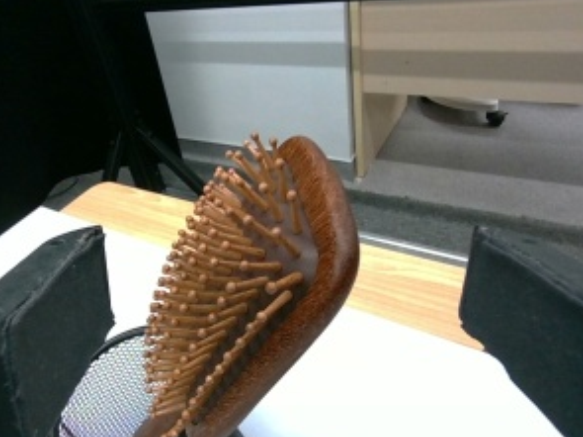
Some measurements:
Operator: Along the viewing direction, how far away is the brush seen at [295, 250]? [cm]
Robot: 12.9 cm
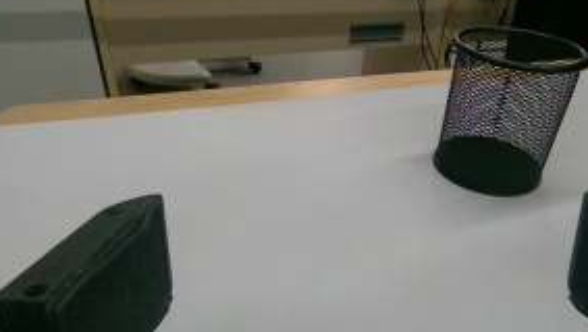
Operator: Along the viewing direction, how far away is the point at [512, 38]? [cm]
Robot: 32.8 cm
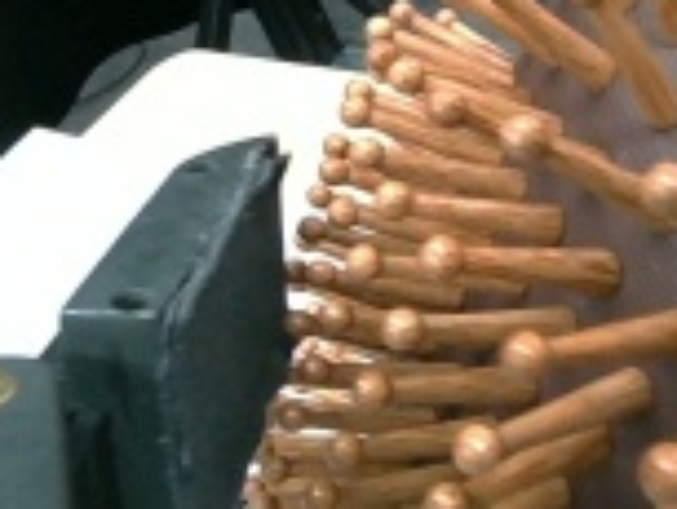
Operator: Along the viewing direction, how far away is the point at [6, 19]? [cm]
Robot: 142.3 cm
